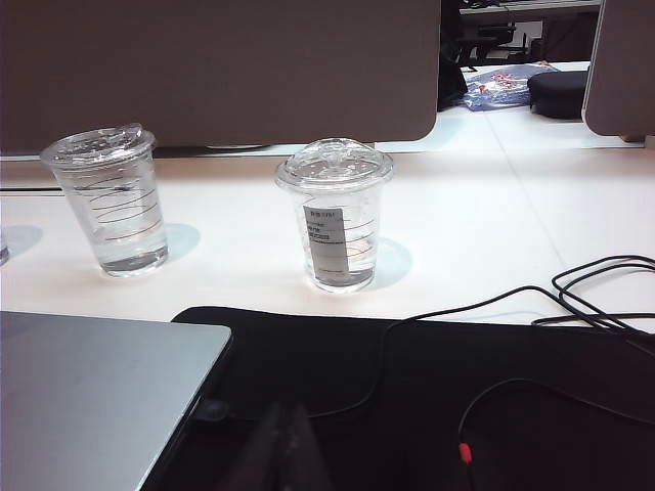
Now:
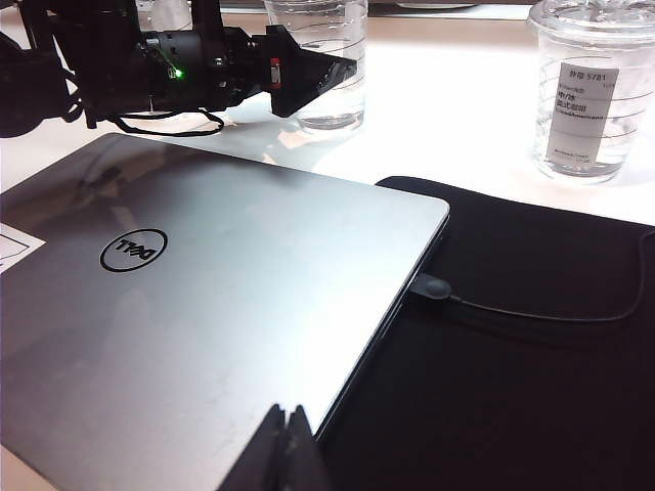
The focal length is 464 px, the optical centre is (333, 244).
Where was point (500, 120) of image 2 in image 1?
[288, 243]
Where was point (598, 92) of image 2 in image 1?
[333, 225]
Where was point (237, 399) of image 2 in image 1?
out of view
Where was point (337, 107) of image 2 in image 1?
[137, 249]
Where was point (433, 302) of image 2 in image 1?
[214, 423]
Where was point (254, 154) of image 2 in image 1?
[55, 306]
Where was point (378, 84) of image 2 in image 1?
[185, 220]
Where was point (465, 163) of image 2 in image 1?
[257, 285]
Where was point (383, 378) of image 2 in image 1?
out of view
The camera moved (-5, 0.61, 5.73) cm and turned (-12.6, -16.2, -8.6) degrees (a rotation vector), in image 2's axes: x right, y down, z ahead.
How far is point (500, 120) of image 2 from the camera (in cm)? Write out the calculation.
Same point in image 1: (288, 243)
Lens distortion: small
Without the rotation = (288, 243) rotated by (12.6, 16.2, 8.6) degrees = (430, 141)
Disparity in x = 430 - 500 = -70 px
Pixels from centre = 430 - 333 = 97 px
Depth = (focal length * move right - pixels from centre * move ahead) / disparity = (464 * (-5) - 97 * 5.73) / (-70) = (-2320 - 555.81) / (-70) = -2875.81 / (-70) = 41.1 cm
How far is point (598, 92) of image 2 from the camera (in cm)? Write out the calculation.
Same point in image 1: (333, 225)
Lens distortion: small
Without the rotation = (333, 225) rotated by (12.6, 16.2, 8.6) degrees = (482, 127)
Disparity in x = 482 - 598 = -116 px
Pixels from centre = 482 - 333 = 149 px
Depth = (focal length * move right - pixels from centre * move ahead) / disparity = (464 * (-5) - 149 * 5.73) / (-116) = (-2320 - 853.77) / (-116) = -3173.77 / (-116) = 27.4 cm
